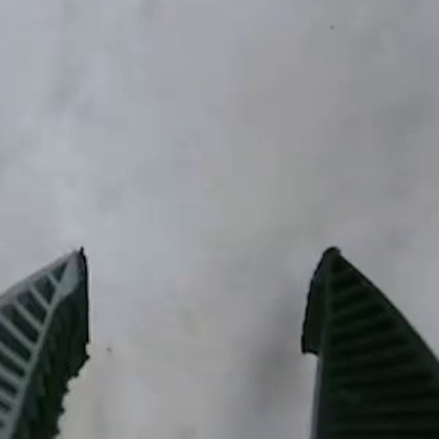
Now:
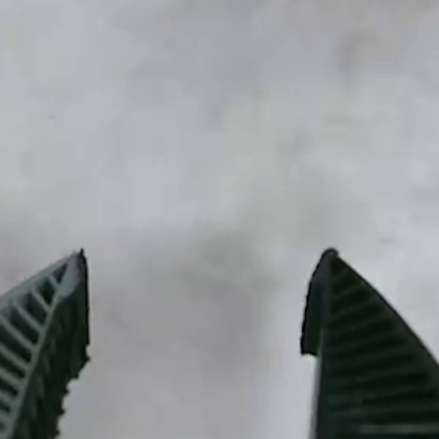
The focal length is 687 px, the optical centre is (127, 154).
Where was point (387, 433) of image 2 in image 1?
on the gripper
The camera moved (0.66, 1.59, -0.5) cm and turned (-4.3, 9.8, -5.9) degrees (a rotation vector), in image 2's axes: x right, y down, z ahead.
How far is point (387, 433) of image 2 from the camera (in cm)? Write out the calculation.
In image 1: it moves with the camera, so can't triangulate
Estimated depth ≈ 8.4 cm
